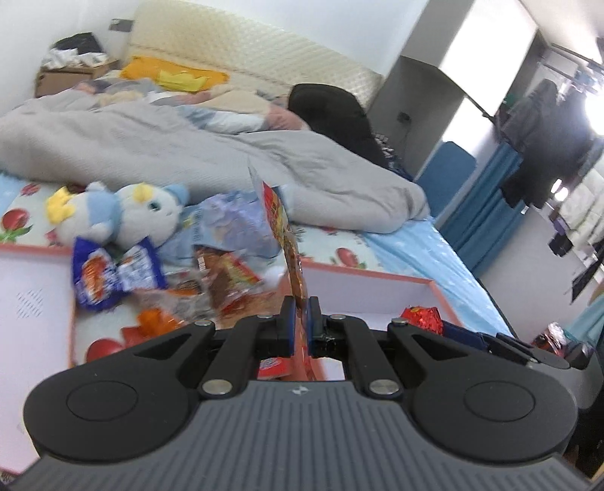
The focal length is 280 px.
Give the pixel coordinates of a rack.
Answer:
(576, 56)

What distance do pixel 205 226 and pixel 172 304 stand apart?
177 mm

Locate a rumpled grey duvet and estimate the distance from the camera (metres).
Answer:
(170, 147), 0.621 metres

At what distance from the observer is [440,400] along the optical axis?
0.166ft

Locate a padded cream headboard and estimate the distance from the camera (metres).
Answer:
(264, 49), 1.530 metres

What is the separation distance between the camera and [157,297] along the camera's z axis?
35.4cm

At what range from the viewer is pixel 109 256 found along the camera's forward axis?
0.381m

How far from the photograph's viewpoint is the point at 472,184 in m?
2.224

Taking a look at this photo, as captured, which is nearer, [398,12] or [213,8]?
[213,8]

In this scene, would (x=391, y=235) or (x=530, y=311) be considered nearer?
(x=391, y=235)

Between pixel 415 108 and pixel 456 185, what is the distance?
0.779m

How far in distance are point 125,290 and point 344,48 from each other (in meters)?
2.048

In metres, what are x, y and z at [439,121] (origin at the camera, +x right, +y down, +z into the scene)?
(1.036, -0.866, 1.812)

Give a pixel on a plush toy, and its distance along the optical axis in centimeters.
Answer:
(125,212), 39.1 centimeters

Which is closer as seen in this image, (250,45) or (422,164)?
(250,45)

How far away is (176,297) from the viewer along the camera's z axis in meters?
0.373

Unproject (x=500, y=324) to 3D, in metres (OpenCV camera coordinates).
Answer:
(0.703, 0.307, 0.782)

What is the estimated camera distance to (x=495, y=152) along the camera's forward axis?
200.1 centimetres

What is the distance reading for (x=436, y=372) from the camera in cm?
6.1

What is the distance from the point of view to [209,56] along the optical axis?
1.454m

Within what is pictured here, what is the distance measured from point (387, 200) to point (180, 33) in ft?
5.232
